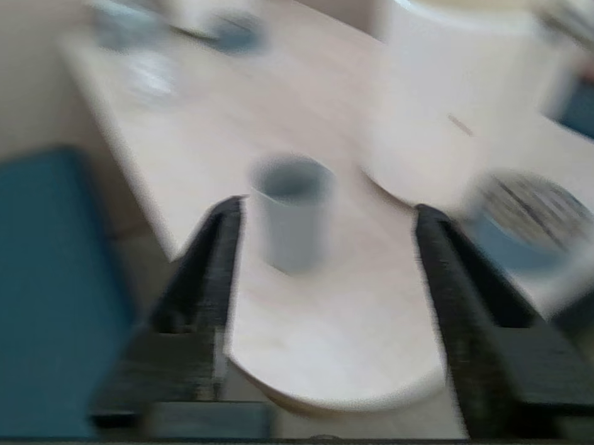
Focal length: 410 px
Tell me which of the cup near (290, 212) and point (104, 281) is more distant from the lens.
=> It's point (104, 281).
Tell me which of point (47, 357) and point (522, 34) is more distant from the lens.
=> It's point (47, 357).
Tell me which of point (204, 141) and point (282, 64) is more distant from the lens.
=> It's point (282, 64).
